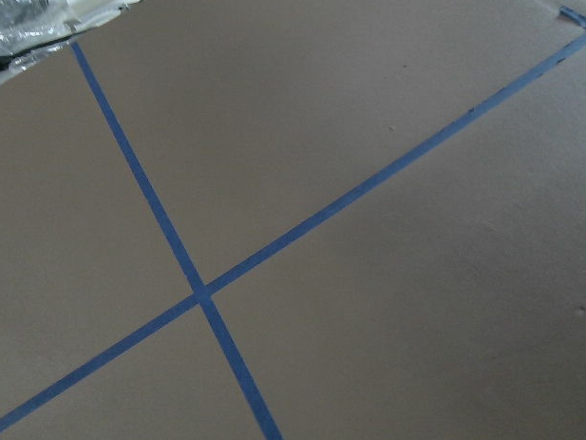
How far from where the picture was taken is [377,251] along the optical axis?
0.332m

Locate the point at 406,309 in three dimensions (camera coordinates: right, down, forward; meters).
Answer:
(0.079, 0.062, 0.308)

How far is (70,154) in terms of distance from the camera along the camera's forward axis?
0.453 m

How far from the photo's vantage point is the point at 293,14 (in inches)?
18.84

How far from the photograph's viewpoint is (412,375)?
288mm

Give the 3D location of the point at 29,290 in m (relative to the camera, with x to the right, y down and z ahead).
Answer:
(-0.230, 0.061, 0.384)

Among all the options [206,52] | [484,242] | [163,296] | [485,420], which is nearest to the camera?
[485,420]

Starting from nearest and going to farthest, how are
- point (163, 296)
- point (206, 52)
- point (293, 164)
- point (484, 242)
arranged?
point (484, 242)
point (163, 296)
point (293, 164)
point (206, 52)

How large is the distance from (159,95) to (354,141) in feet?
0.724

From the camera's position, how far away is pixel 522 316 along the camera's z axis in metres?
0.289

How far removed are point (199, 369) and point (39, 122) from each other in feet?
1.140

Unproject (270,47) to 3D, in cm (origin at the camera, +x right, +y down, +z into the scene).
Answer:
(-2.4, -18.1, 46.3)

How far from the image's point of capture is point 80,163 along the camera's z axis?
0.443 metres

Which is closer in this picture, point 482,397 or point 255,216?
point 482,397

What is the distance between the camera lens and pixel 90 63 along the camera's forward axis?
0.518 m

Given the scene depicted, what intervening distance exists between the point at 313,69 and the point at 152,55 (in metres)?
0.195

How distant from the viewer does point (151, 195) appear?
0.405 meters

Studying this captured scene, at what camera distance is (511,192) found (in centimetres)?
33.0

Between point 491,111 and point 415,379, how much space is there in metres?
0.226

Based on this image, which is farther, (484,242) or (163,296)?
(163,296)

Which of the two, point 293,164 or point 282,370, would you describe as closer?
point 282,370

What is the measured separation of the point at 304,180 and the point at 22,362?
272 mm

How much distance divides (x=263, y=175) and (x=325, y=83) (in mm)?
113
